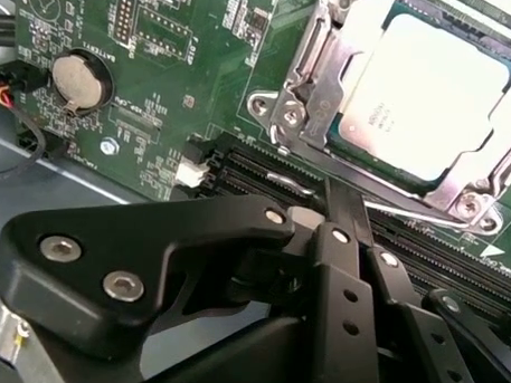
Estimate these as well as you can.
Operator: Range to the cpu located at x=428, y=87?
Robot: It's roughly 14 cm from the lens.
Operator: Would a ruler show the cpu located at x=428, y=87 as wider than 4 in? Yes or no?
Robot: no
